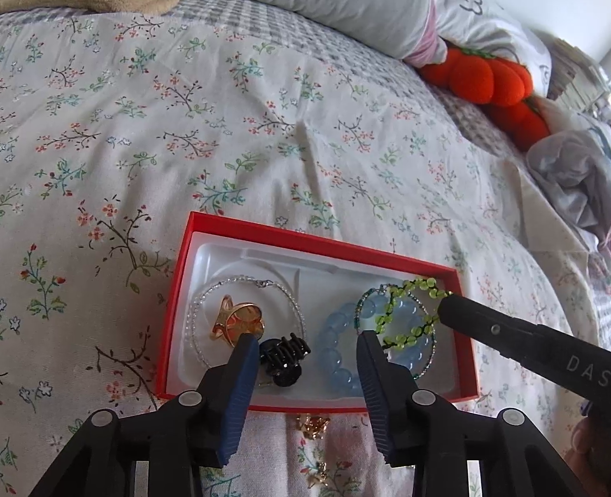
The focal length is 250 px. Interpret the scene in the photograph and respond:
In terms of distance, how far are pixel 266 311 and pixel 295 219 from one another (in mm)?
99

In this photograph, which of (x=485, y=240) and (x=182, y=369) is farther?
(x=485, y=240)

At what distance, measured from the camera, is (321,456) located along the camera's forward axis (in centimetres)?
15.9

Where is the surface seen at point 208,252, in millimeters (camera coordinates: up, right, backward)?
(-2, -53, -159)

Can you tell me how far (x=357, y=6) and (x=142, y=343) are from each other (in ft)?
2.213

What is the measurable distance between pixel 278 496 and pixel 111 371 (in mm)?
121

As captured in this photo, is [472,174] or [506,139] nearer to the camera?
[472,174]

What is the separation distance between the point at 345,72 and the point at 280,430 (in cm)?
41.8

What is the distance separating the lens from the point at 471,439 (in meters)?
0.057

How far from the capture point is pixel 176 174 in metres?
0.220

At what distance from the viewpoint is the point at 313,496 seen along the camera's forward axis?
0.141 m

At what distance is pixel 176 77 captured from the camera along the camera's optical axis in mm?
290

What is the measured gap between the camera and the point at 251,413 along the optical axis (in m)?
0.159

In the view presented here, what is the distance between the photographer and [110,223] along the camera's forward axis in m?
0.176

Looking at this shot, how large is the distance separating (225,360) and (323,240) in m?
0.084

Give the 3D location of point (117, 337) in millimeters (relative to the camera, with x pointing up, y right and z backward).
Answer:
(-50, -108, -143)

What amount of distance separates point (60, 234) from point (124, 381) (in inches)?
4.23

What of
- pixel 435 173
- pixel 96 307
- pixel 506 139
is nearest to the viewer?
pixel 96 307

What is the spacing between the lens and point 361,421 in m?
0.177

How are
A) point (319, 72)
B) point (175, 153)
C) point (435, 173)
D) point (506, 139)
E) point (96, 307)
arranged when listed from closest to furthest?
point (96, 307)
point (175, 153)
point (319, 72)
point (435, 173)
point (506, 139)

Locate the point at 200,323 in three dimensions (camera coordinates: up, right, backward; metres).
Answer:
(-0.038, -0.053, -0.143)

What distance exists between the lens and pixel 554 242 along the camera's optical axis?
1.349ft

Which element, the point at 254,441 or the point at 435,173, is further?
the point at 435,173
